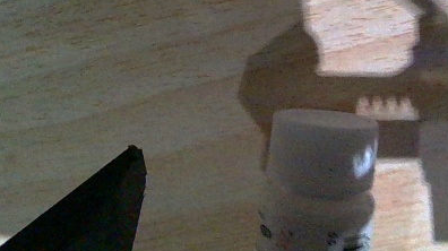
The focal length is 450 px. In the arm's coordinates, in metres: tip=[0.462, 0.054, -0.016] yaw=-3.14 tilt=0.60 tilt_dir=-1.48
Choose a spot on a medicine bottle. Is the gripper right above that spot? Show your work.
Medicine bottle: at (316, 235)
Spot straight below the gripper: (324, 165)
Gap right in the picture ≈ -0.002 m
Gap up in the picture ≈ -0.016 m
Picture right, in the arm's axes = (cos(yaw), sin(yaw)) = (cos(-3.14), sin(-3.14)) = (-1.000, -0.002)
Picture up, in the arm's axes = (-sin(yaw), cos(yaw)) = (0.002, -1.000)
Move = gap right × picture right + gap up × picture up = -0.002 × (-1.000, -0.002) + (-0.016) × (0.002, -1.000) = (0.002, 0.016) m
Target = tip + move = (0.462, 0.054) + (0.002, 0.016) = (0.464, 0.070) m
Distance to move = √(0.002² + 0.016²) = 0.016 m
Lined up (within 0.02 m)? 0.016 < 0.02, so yes
